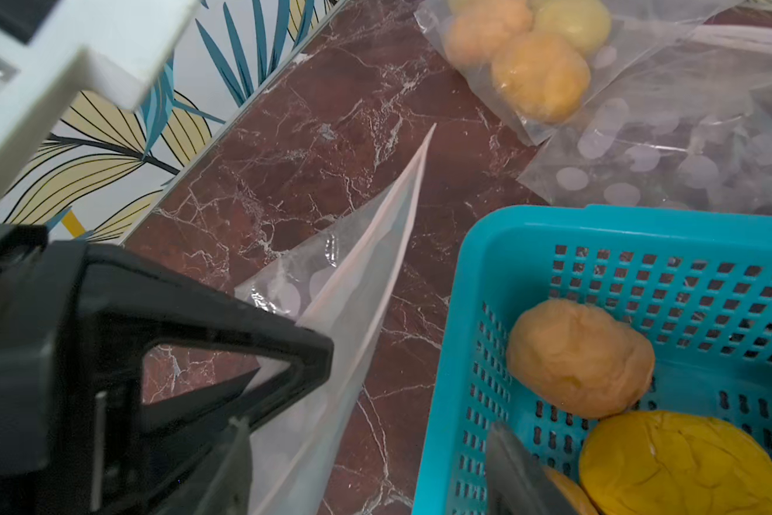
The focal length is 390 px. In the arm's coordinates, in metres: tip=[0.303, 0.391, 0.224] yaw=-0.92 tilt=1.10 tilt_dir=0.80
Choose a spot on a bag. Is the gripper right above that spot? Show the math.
Bag: at (551, 13)
Spot straight below the gripper: (433, 477)
Error right in the image ≈ 0.141 m
Error up in the image ≈ 0.350 m
Image right, in the arm's axes = (cos(yaw), sin(yaw)) = (cos(-0.92), sin(-0.92)) = (0.606, -0.796)
Image up, in the arm's axes = (-sin(yaw), cos(yaw)) = (0.796, 0.606)
Move = error right · image right + error up · image up = 0.141 · (0.606, -0.796) + 0.350 · (0.796, 0.606) = (0.364, 0.100) m
New position = tip + move = (0.303, 0.391) + (0.364, 0.100) = (0.667, 0.491) m
Distance to move = √(0.364² + 0.100²) = 0.377 m
Lined up (within 0.02 m)? 0.377 ≥ 0.02, so no
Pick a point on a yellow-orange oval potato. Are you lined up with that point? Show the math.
Yellow-orange oval potato: at (679, 476)
Spot straight below the gripper: (433, 477)
Error right in the image ≈ 0.112 m
Error up in the image ≈ 0.002 m
Image right, in the arm's axes = (cos(yaw), sin(yaw)) = (cos(-0.92), sin(-0.92)) = (0.606, -0.796)
Image up, in the arm's axes = (-sin(yaw), cos(yaw)) = (0.796, 0.606)
Move = error right · image right + error up · image up = 0.112 · (0.606, -0.796) + 0.002 · (0.796, 0.606) = (0.069, -0.088) m
New position = tip + move = (0.303, 0.391) + (0.069, -0.088) = (0.372, 0.303) m
Distance to move = √(0.069² + (-0.088)²) = 0.112 m
Lined up (within 0.02 m)? 0.112 ≥ 0.02, so no
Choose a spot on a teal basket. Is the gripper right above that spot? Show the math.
Teal basket: at (761, 301)
Spot straight below the gripper: (433, 477)
Error right in the image ≈ 0.171 m
Error up in the image ≈ 0.071 m
Image right, in the arm's axes = (cos(yaw), sin(yaw)) = (cos(-0.92), sin(-0.92)) = (0.606, -0.796)
Image up, in the arm's axes = (-sin(yaw), cos(yaw)) = (0.796, 0.606)
Move = error right · image right + error up · image up = 0.171 · (0.606, -0.796) + 0.071 · (0.796, 0.606) = (0.160, -0.093) m
New position = tip + move = (0.303, 0.391) + (0.160, -0.093) = (0.463, 0.298) m
Distance to move = √(0.160² + (-0.093)²) = 0.185 m
Lined up (within 0.02 m)? 0.185 ≥ 0.02, so no
